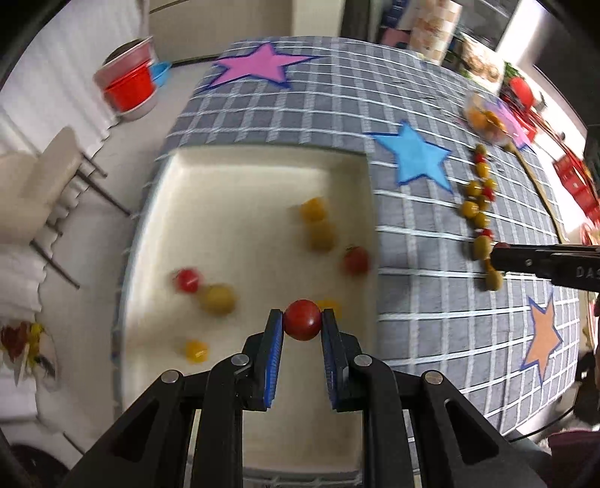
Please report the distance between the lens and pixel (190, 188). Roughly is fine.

22 cm

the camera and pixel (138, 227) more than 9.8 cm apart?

Yes

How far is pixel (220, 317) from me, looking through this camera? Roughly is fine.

18 cm

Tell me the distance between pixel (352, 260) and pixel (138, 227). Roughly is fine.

19 cm

